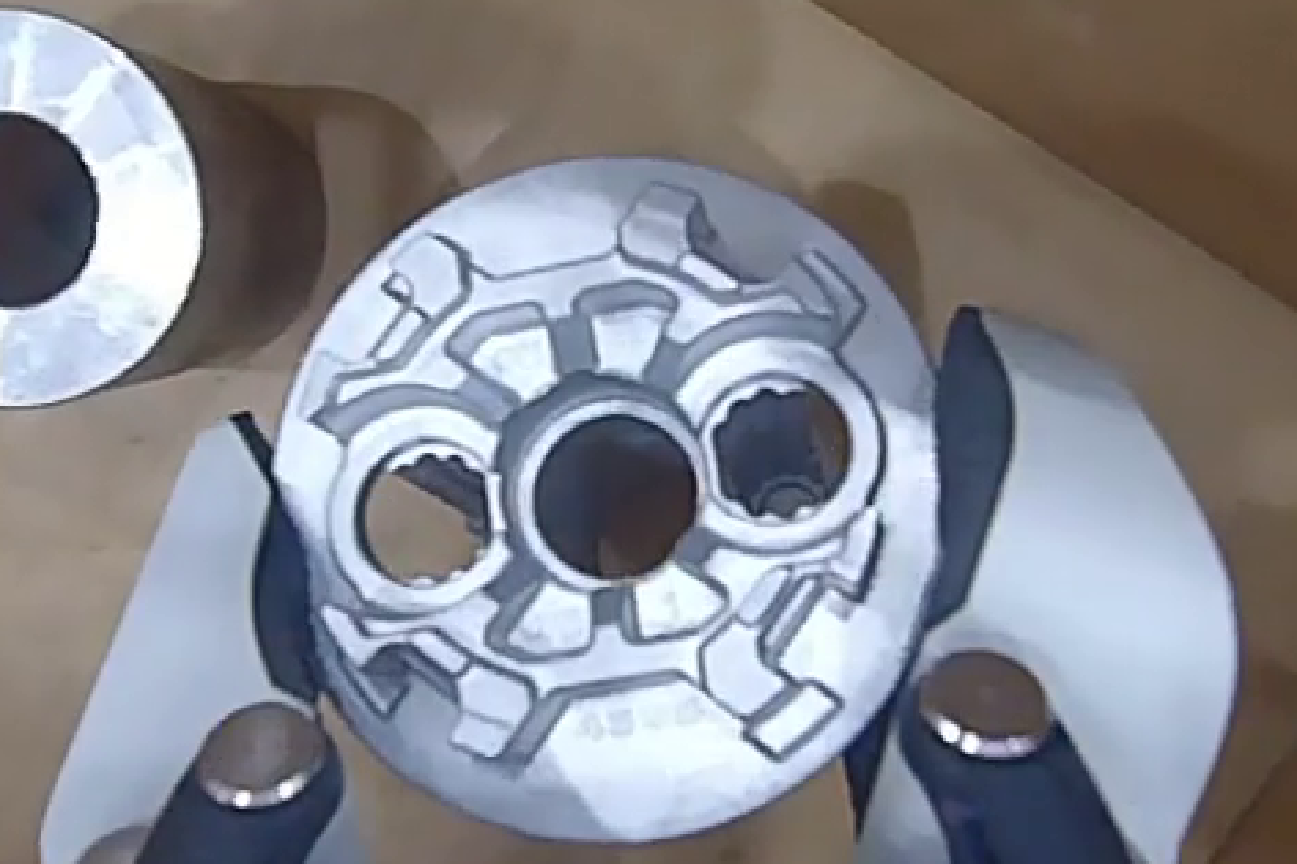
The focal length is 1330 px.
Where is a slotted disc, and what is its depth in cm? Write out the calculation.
Position in the image: (475, 289)
Edge pixels: (588, 161), (626, 843)
Apparent size = √((626 − 588)² + (843 − 161)²) = 683 px
Real size ≈ 5.6 cm
Depth = focal length × real size ÷ apparent size = 1330 × 5.6 ÷ 683 = 10.9 cm
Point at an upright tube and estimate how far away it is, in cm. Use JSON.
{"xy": [15, 248], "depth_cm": 13.7}
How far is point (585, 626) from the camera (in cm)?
10.9
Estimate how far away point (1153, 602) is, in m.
0.096
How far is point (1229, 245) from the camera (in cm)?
16.4
